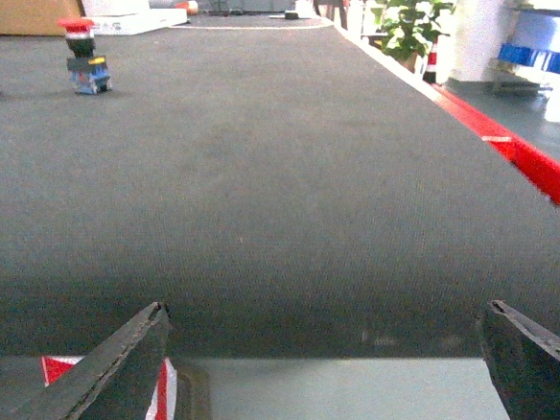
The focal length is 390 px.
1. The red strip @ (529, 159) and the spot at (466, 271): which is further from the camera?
Of the red strip @ (529, 159) and the spot at (466, 271), the camera is farther from the red strip @ (529, 159).
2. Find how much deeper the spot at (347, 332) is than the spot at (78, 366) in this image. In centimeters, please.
The distance from the camera to the spot at (347, 332) exceeds that to the spot at (78, 366) by 13.3 cm.
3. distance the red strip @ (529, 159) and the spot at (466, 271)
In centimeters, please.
distance from the red strip @ (529, 159) to the spot at (466, 271) is roughly 17.3 cm
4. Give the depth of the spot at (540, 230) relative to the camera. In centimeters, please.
In camera coordinates, the spot at (540, 230) has a depth of 22.0 cm.
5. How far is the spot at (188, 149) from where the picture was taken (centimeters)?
In camera coordinates, the spot at (188, 149) has a depth of 31.5 cm.
